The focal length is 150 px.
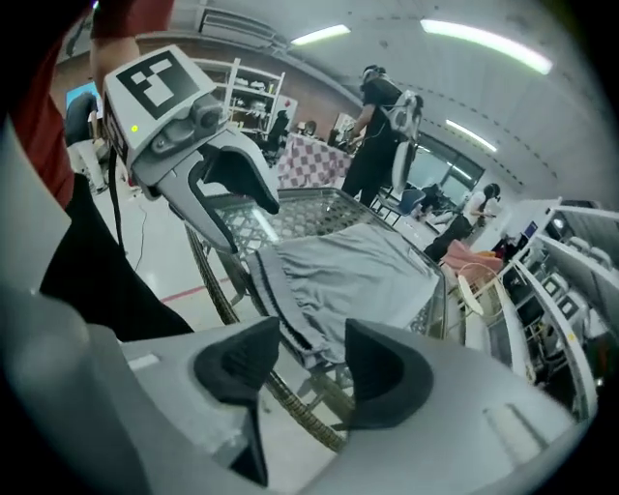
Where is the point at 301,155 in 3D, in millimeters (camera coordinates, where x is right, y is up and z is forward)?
(-84, 814, 1161)

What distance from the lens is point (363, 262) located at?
32.8 cm

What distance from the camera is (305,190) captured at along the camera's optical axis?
526 millimetres

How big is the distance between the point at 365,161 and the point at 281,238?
1055 mm

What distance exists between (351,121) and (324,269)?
5816 mm

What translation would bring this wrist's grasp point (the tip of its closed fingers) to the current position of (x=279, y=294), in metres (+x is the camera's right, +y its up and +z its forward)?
(-0.041, -0.019, 0.106)

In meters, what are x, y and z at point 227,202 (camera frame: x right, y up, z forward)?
(-0.220, 0.118, 0.347)

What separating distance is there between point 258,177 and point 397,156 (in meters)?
1.162

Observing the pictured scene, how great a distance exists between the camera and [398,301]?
28.3 cm

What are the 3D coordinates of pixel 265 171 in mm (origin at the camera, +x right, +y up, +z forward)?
(-49, 81, 143)

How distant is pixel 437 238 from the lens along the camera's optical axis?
76.88 inches

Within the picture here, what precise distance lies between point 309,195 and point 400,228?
2677 mm

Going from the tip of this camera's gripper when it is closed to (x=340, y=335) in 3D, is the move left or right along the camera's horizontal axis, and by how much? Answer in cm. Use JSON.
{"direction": "right", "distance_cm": 5.2}

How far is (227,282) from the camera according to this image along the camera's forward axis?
0.684 feet

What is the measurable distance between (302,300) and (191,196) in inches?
7.68

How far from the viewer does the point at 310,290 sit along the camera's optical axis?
0.781ft

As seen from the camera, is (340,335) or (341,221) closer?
(340,335)

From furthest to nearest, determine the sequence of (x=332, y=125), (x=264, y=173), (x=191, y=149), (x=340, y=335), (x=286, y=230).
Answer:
(x=332, y=125) → (x=286, y=230) → (x=340, y=335) → (x=264, y=173) → (x=191, y=149)

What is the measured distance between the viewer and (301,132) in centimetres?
349.2

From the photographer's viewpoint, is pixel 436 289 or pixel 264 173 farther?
pixel 436 289

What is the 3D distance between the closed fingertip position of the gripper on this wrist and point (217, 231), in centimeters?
9.7

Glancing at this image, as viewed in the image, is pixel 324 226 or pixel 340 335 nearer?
pixel 340 335

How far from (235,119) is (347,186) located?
2.879 meters

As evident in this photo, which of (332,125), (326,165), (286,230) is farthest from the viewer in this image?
(332,125)

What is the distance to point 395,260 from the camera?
0.378m

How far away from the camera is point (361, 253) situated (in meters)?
0.346

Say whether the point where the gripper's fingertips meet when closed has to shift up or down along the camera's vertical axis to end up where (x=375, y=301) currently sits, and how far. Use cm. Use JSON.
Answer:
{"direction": "down", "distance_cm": 5.4}
